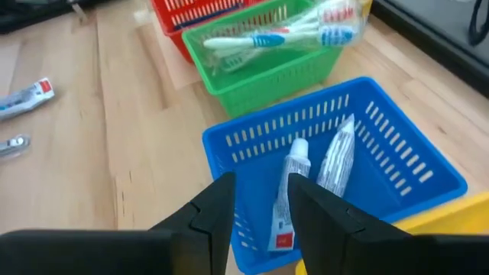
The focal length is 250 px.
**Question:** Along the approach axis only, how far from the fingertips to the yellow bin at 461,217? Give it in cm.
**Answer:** 3.5 centimetres

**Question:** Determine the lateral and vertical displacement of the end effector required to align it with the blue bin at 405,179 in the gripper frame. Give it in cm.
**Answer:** 11.8 centimetres to the right; 4.3 centimetres down

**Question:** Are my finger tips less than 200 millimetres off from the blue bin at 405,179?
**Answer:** yes

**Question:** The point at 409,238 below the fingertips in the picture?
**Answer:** yes

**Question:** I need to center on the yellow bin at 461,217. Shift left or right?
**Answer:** right

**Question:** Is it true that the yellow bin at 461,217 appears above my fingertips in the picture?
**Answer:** no

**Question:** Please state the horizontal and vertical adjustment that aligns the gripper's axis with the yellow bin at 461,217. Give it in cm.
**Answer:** 13.0 centimetres to the right; 4.7 centimetres down

